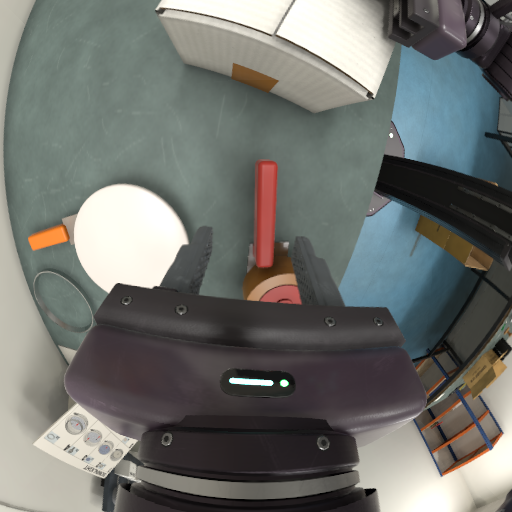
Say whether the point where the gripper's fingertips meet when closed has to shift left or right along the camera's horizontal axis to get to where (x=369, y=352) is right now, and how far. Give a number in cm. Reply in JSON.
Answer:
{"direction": "right", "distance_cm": 3.8}

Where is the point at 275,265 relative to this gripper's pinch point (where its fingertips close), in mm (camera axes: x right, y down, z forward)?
(28, 22, 138)

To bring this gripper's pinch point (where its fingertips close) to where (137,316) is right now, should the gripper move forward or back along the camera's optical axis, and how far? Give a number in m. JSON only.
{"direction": "back", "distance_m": 0.100}

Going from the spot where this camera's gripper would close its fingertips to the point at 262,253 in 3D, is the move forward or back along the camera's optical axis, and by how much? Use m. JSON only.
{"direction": "forward", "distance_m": 0.109}

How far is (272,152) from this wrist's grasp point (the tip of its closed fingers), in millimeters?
154

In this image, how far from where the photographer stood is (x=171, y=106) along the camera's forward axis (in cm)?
21.4

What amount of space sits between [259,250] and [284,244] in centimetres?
6.1

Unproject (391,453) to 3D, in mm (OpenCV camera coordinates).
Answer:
(1721, 2508, 1677)

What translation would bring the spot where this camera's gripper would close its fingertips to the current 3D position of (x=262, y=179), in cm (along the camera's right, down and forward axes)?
(0.9, -7.2, 6.7)

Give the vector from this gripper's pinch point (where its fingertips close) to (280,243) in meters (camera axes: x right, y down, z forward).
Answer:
(0.037, -0.008, 0.153)

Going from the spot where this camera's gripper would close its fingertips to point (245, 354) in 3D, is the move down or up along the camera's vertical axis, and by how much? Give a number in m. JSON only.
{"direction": "down", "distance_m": 0.037}

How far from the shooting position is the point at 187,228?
292 millimetres

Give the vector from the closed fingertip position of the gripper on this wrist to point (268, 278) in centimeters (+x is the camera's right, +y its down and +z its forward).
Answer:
(1.8, 3.8, 11.9)

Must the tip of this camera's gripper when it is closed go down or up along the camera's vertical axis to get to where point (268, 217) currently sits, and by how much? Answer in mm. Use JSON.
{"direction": "up", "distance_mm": 34}

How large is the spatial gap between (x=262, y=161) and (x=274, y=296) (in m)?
0.172

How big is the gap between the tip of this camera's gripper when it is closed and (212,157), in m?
0.151

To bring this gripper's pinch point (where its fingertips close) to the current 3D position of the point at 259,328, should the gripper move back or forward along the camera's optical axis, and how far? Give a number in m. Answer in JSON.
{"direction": "back", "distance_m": 0.096}

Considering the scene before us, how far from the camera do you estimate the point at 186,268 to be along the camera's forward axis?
10.9 centimetres

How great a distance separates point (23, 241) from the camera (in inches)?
9.81

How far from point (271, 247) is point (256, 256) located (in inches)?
0.89
